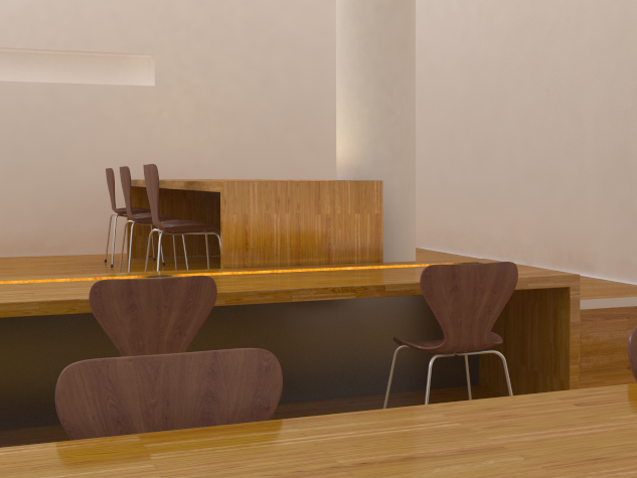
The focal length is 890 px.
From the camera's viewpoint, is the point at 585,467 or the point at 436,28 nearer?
the point at 585,467

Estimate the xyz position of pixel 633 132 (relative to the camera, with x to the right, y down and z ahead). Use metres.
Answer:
(1.82, -0.62, 5.11)

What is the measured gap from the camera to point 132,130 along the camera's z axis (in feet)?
24.0

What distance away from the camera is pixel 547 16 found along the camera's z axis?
5871mm

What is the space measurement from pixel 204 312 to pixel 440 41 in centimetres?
507

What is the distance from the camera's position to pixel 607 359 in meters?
4.59

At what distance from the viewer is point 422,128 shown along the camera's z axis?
770 cm

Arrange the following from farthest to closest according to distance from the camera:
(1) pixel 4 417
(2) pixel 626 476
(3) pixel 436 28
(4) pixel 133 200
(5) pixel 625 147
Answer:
(3) pixel 436 28 → (4) pixel 133 200 → (5) pixel 625 147 → (1) pixel 4 417 → (2) pixel 626 476

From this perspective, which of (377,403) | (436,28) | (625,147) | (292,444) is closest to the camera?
(292,444)

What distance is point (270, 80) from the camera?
769 cm

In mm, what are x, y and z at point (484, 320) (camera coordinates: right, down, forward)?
(595, 291, 3207)

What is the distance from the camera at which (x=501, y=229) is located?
6.52m

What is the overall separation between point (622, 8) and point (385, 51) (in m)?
1.61

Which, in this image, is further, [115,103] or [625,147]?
[115,103]

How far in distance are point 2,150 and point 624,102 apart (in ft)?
15.2

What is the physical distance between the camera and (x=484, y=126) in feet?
22.0

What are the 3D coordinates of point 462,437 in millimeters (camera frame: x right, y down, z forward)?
(220, 302, 1376)

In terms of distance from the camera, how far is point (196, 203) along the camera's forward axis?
23.0 ft

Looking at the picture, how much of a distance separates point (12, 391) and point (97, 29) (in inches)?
169

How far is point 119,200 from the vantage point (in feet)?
24.0

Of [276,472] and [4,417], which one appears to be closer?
[276,472]

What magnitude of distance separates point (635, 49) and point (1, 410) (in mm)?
3846

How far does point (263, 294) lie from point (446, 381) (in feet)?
4.70
